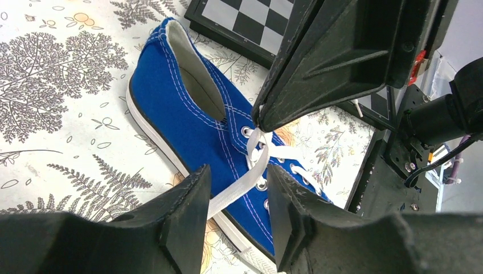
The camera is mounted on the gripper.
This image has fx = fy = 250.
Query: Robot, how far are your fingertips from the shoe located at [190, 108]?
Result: 0.057 m
